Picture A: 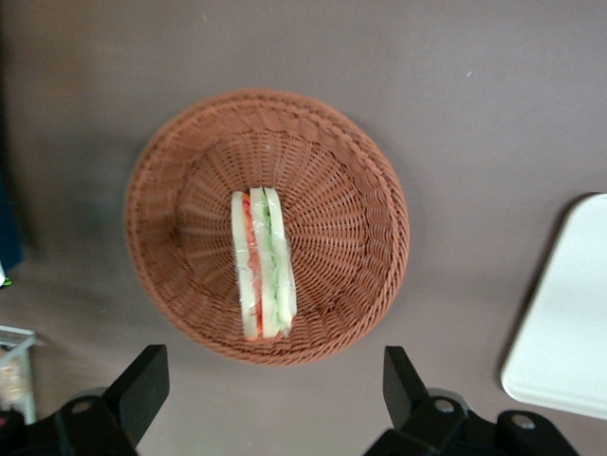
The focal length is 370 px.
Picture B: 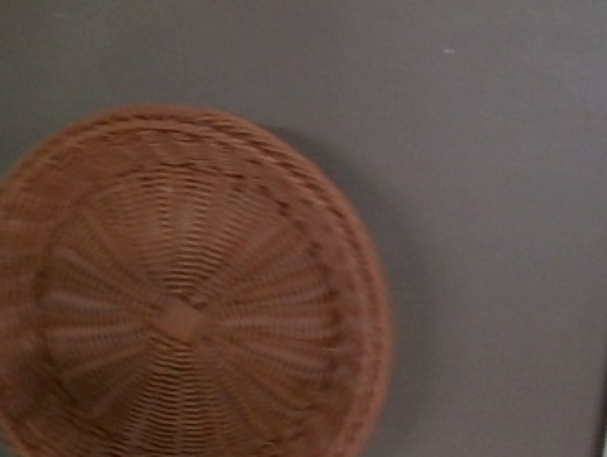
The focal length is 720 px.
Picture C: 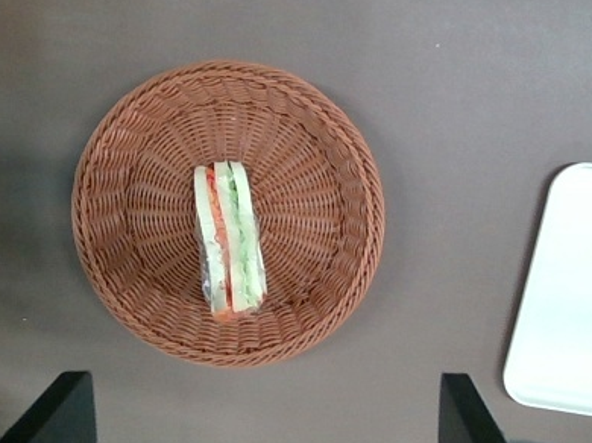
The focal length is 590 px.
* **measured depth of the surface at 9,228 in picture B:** 492 millimetres.
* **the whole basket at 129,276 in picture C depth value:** 596 millimetres.
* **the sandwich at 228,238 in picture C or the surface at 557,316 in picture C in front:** The sandwich at 228,238 in picture C.
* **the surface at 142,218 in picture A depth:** 389 millimetres.
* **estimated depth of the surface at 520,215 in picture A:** 392 millimetres.
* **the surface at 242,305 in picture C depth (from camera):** 501 millimetres.
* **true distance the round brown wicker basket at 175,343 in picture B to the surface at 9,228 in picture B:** 135 millimetres.
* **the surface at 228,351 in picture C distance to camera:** 583 millimetres.
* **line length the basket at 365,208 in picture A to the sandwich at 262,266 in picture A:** 131 millimetres.
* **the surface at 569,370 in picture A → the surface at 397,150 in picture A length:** 339 millimetres.
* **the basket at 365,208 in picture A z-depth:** 396 millimetres.
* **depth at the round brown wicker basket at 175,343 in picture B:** 512 millimetres.
